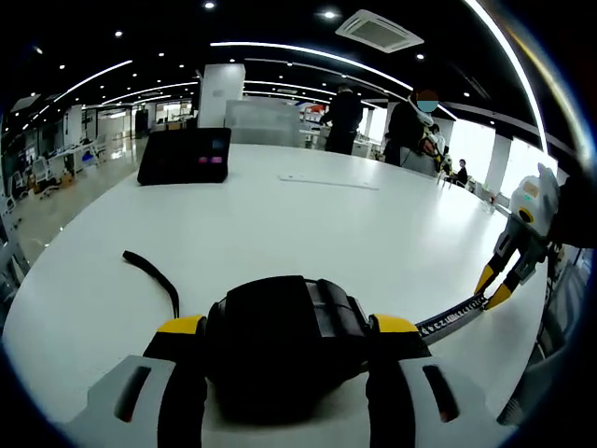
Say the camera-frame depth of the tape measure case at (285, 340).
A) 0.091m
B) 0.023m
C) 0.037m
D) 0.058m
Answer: D
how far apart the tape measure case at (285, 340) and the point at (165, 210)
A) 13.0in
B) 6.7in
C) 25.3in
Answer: A
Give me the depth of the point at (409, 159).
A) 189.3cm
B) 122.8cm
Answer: B
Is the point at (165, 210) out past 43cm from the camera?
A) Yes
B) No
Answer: B
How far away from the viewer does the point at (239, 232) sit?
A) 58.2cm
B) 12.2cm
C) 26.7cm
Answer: C
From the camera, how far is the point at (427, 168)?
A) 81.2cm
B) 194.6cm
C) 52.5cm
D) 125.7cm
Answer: D
